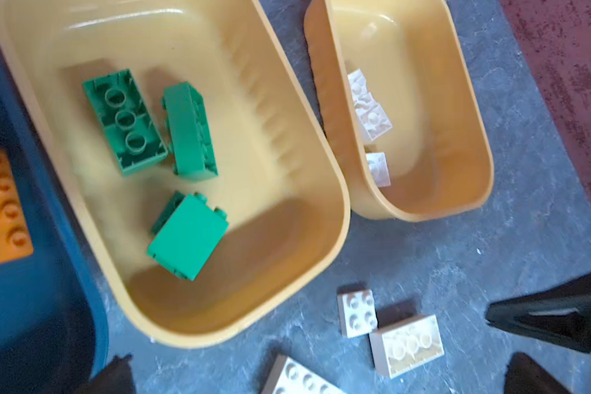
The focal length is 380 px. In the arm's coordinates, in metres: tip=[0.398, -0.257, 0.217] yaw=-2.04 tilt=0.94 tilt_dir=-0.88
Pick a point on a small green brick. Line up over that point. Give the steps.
Small green brick: at (133, 137)
Going straight down, the gripper lands at: (199, 340)
Offset right in the image ≈ -0.048 m
Offset up in the image ≈ 0.121 m
Image right, in the arm's axes = (cos(yaw), sin(yaw)) = (cos(-2.04), sin(-2.04)) = (-0.452, -0.892)
Image up, in the arm's axes = (-sin(yaw), cos(yaw)) = (0.892, -0.452)
Move = offset right × image right + offset up × image up = -0.048 × (-0.452, -0.892) + 0.121 × (0.892, -0.452) = (0.130, -0.012) m
Goal = tip + move = (0.398, -0.257) + (0.130, -0.012) = (0.528, -0.269) m
Distance to move = √(0.130² + (-0.012)²) = 0.131 m
Already lined up (within 0.02 m)? 0.131 ≥ 0.02, so no
